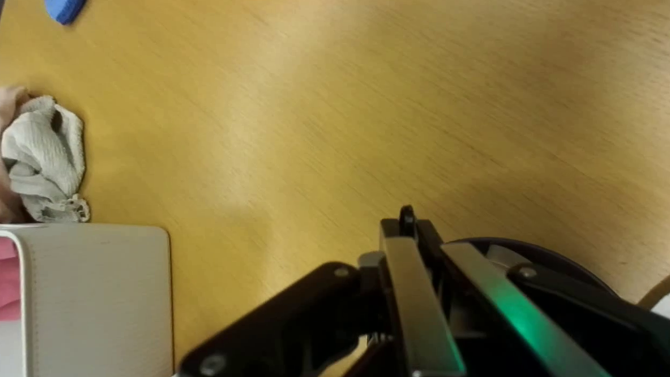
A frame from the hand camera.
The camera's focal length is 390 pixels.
Q: Between the surface at <41, 353> and the surface at <508, 129>, which is nearer the lens?
A: the surface at <508, 129>
Q: Depth estimate for the surface at <233, 33>, please. Roughly is fine.
A: 424 mm
Q: Tell me the distance from the camera to the surface at <476, 23>. Roughly is fine.
A: 308 mm
Q: If I'm looking through this camera, how far away is the surface at <105, 138>? Roughly is fine.
A: 531 mm
